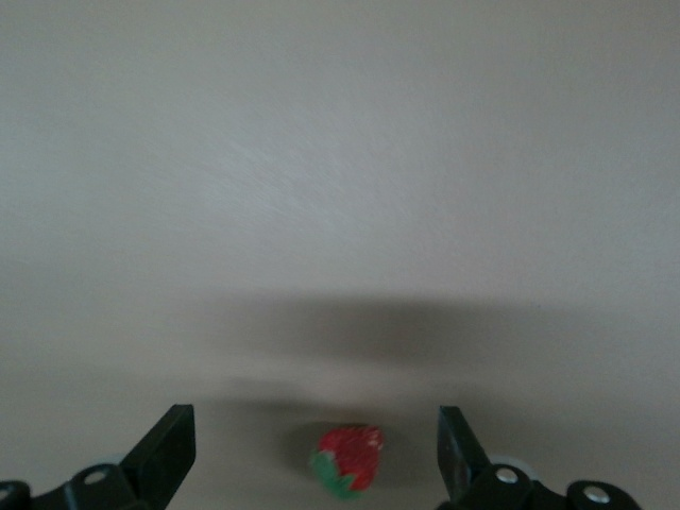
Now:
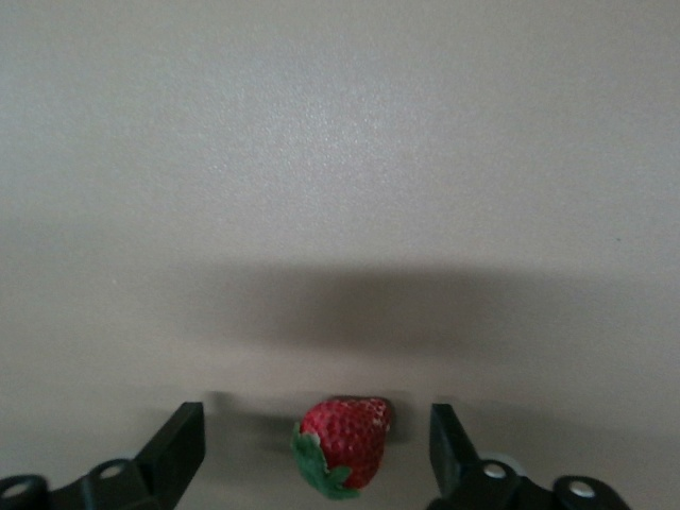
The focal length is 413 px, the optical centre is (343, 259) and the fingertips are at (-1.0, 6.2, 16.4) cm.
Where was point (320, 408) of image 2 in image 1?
[332, 433]
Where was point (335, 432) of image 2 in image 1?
[344, 450]
